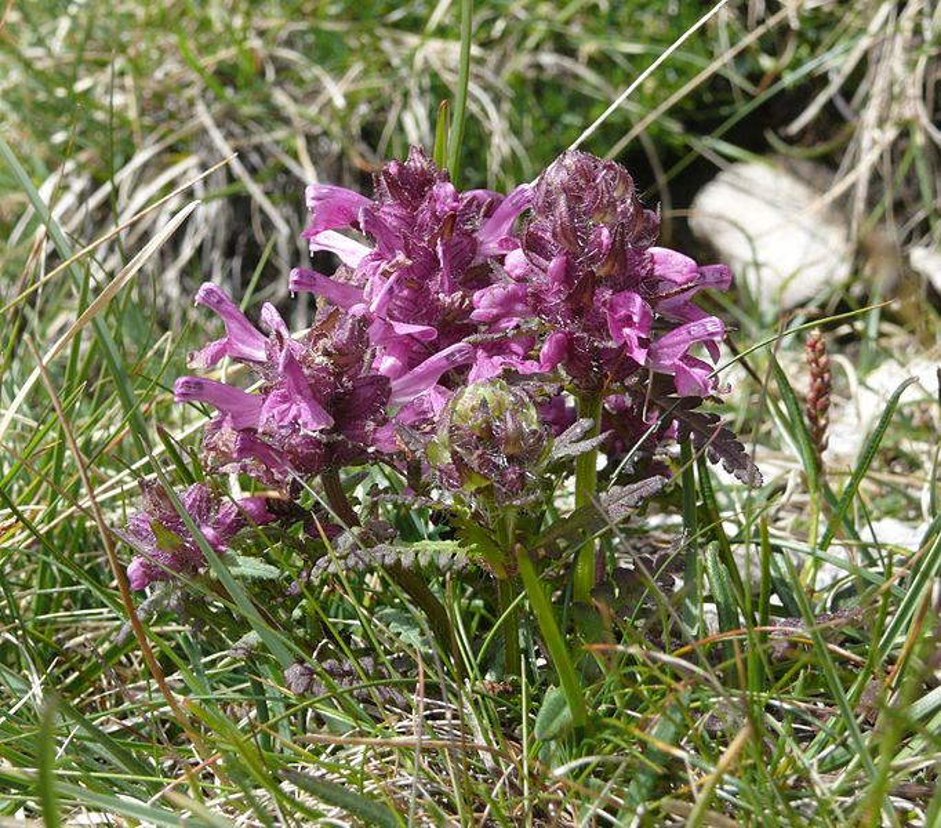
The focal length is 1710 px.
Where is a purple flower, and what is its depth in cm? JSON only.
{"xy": [410, 255], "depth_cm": 26.7}
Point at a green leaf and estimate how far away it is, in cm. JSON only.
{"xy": [345, 799], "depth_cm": 23.2}
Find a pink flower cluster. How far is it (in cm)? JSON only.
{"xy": [454, 318], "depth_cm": 26.8}
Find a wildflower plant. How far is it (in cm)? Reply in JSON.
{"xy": [456, 396], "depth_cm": 24.8}
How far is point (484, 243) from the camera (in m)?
0.274
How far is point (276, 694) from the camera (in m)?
0.278
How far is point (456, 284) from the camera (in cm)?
27.0
